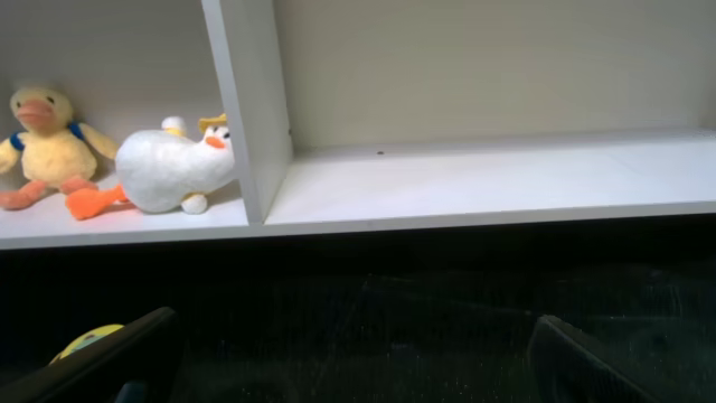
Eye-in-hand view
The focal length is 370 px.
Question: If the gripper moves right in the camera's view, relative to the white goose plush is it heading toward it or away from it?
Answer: away from it

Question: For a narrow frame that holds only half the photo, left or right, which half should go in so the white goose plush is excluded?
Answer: right

